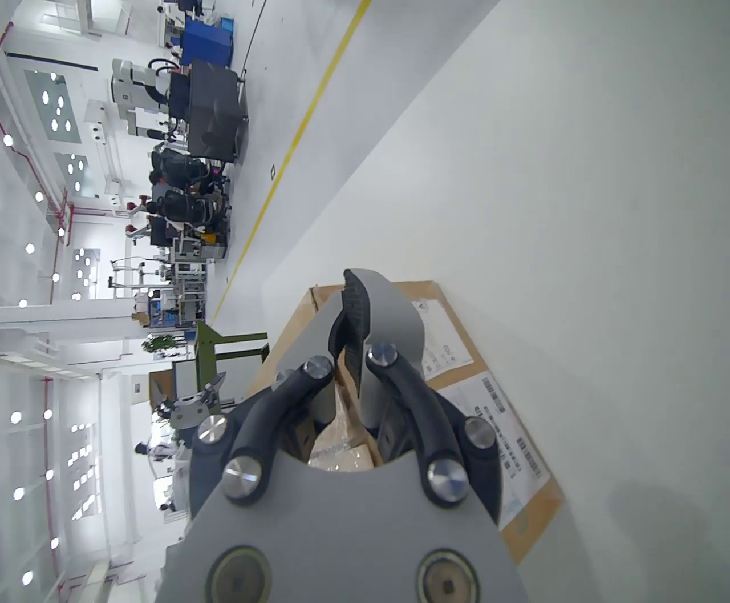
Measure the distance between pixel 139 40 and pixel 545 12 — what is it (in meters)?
6.837

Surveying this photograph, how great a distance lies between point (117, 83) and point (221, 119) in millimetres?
1045

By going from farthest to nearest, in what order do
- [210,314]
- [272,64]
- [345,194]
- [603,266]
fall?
1. [210,314]
2. [272,64]
3. [345,194]
4. [603,266]

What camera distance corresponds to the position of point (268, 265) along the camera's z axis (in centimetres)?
261.2

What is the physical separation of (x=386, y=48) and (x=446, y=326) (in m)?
1.552

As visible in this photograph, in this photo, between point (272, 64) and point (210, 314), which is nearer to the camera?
point (272, 64)

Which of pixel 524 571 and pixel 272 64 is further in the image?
pixel 272 64

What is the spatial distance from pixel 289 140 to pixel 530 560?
256.4 centimetres

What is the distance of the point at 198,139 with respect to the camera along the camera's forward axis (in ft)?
10.696

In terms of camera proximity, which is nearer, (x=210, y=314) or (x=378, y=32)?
(x=378, y=32)

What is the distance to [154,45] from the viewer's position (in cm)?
431.5

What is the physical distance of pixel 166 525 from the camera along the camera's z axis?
4325 millimetres

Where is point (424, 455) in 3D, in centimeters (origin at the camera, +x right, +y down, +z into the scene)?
(1.6, 3.8, 6.0)

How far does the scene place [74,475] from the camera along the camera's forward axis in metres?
4.451

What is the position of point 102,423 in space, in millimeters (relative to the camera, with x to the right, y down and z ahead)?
(-4722, 2527, 4821)

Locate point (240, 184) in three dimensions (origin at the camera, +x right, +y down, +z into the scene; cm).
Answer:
(-148.1, -138.7, 354.0)

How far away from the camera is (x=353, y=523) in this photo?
0.162ft

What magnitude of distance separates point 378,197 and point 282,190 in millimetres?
2178

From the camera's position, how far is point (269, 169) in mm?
2599

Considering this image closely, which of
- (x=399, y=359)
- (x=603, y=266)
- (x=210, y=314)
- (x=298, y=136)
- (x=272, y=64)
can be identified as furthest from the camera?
(x=210, y=314)

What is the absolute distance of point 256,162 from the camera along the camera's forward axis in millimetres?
2936

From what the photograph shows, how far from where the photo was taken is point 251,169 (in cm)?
312.7

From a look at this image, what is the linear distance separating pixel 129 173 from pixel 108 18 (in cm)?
266.8
